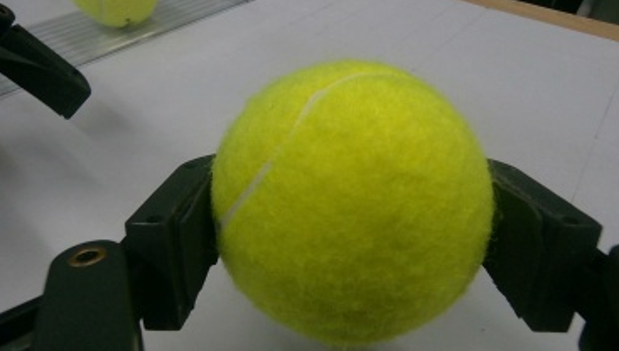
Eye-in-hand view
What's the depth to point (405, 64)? 269 mm
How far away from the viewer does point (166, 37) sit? 293 mm
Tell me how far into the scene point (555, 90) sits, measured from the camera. 247 mm
